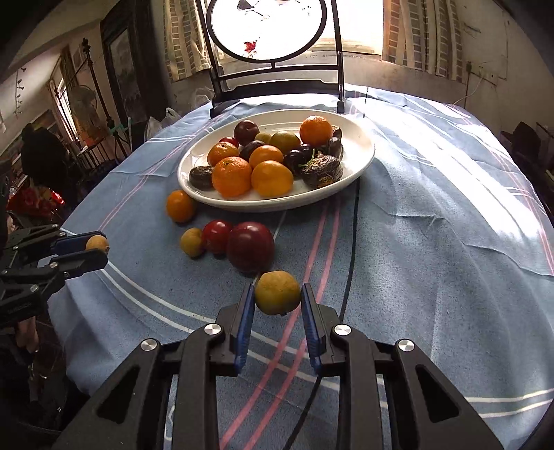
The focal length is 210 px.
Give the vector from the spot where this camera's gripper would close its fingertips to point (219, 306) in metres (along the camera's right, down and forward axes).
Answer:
(-0.047, 0.018, 0.025)

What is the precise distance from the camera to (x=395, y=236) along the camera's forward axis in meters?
0.17

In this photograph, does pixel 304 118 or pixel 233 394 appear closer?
pixel 233 394

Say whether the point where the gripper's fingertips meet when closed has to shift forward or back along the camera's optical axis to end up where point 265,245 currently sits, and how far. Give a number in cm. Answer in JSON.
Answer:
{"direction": "forward", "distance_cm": 2.3}

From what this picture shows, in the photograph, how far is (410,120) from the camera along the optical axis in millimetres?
360

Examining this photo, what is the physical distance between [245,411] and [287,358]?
0.05 m

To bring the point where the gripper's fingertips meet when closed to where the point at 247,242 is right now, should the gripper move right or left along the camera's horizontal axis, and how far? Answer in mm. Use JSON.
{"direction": "left", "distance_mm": 23}

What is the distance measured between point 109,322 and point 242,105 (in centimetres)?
55.9

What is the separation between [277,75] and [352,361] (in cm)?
136.5

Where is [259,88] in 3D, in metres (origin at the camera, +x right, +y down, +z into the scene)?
(-0.050, -0.399, 0.475)

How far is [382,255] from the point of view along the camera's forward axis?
154 mm

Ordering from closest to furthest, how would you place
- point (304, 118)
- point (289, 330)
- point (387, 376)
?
point (387, 376) < point (289, 330) < point (304, 118)

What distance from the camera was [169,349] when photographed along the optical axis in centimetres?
7.0

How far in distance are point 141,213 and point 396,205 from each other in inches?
12.72

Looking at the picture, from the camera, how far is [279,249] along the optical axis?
183 millimetres

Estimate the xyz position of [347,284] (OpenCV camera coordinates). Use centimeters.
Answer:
(5.2, 3.6, 15.2)

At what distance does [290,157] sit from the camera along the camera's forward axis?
0.22m

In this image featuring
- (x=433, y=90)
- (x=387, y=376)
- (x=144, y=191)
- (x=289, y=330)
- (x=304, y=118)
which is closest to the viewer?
(x=387, y=376)

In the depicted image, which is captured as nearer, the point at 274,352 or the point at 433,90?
the point at 274,352

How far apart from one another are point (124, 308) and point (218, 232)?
0.413 ft

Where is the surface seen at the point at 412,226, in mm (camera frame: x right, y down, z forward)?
(126, -8, 173)

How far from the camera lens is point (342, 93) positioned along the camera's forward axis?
1.299 feet

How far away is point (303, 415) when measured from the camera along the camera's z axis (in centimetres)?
9.2

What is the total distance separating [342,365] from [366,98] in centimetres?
64.3

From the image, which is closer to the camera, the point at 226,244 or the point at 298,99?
the point at 226,244

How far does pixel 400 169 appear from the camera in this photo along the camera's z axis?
0.726ft

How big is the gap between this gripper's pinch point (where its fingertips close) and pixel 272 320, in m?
0.03
